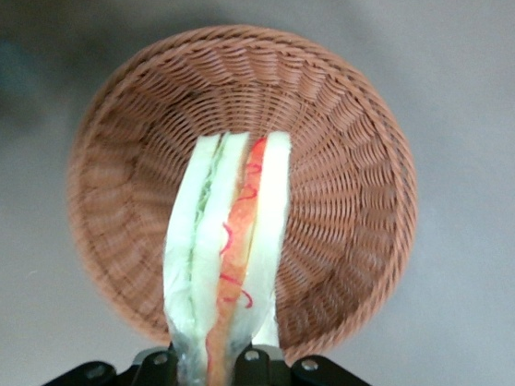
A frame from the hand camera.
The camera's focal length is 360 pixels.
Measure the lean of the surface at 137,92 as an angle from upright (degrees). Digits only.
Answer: 32
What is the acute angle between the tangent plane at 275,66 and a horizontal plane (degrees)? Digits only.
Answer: 61
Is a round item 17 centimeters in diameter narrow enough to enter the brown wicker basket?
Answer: yes
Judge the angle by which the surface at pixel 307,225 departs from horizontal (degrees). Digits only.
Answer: 6
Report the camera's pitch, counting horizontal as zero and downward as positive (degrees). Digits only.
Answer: 77
